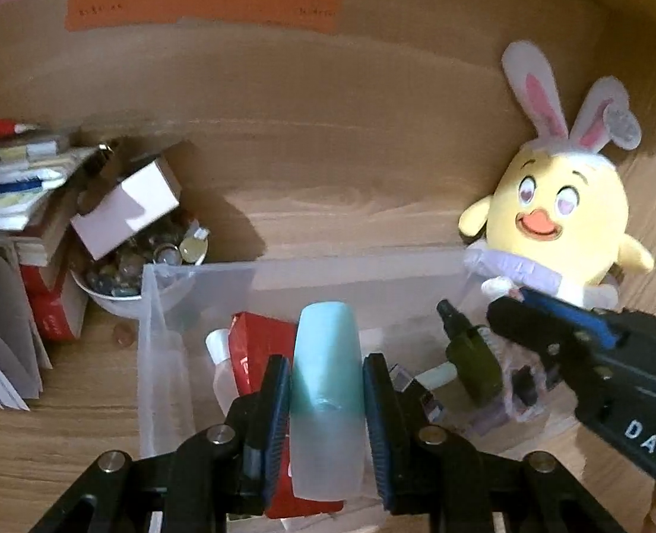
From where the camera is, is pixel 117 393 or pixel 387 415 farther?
pixel 117 393

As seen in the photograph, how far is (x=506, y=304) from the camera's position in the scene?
152 mm

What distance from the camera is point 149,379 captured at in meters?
0.14

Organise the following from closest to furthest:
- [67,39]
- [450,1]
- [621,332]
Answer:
1. [621,332]
2. [67,39]
3. [450,1]

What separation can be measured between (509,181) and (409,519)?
0.32 metres

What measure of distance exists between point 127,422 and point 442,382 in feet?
0.73

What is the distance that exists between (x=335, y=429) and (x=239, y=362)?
0.384 feet

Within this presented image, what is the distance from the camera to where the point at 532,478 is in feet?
0.20

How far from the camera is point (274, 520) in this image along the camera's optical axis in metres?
0.17

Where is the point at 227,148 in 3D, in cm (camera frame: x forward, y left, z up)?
(28.2, 8.3, 9.8)

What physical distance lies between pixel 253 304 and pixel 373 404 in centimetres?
16.0

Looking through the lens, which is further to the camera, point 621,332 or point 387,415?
point 621,332

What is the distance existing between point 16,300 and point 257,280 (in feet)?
0.54

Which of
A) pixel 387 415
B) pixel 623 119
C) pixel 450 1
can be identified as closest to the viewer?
pixel 387 415

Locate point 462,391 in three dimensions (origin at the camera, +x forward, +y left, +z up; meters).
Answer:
(0.248, -0.100, -0.093)

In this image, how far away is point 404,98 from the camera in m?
0.30

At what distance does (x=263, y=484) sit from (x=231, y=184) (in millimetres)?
272

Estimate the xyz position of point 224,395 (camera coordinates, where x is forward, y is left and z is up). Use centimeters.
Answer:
(21.1, 6.5, -8.0)

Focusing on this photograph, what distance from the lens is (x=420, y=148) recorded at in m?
0.34

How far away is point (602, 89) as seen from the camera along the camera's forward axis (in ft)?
0.92

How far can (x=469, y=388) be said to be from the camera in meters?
0.24

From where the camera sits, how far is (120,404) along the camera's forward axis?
0.20 metres
